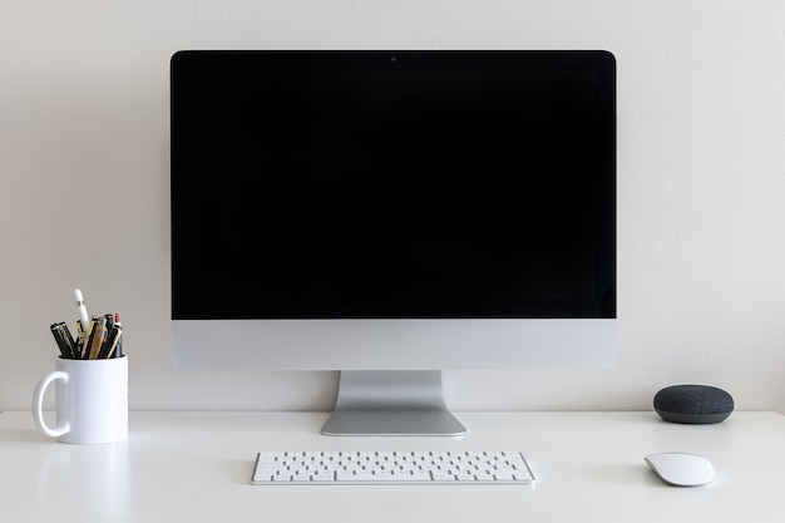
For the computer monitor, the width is 1.6 ft.
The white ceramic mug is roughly 0.4 ft across.
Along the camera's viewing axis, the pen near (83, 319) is 5.4 ft out.
